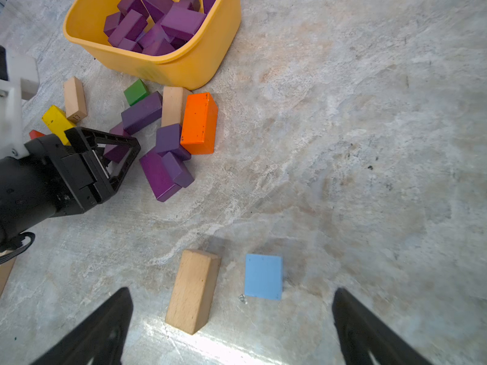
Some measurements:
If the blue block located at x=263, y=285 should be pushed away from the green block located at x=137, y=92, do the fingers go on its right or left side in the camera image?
Left
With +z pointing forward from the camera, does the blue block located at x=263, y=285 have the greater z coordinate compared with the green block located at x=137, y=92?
No
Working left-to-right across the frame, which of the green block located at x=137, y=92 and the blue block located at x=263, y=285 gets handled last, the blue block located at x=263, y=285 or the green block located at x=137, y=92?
The blue block
